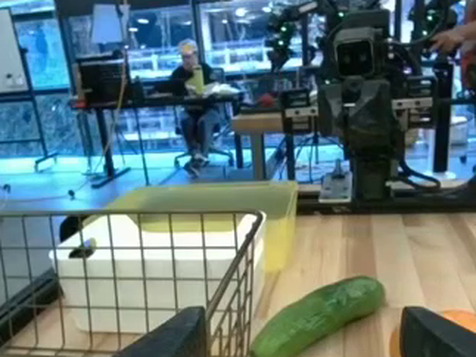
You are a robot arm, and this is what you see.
[INFO] the green cucumber at [345, 301] grip opening: 38 millimetres
[INFO] the green cucumber at [345, 301] distance to camera: 430 millimetres
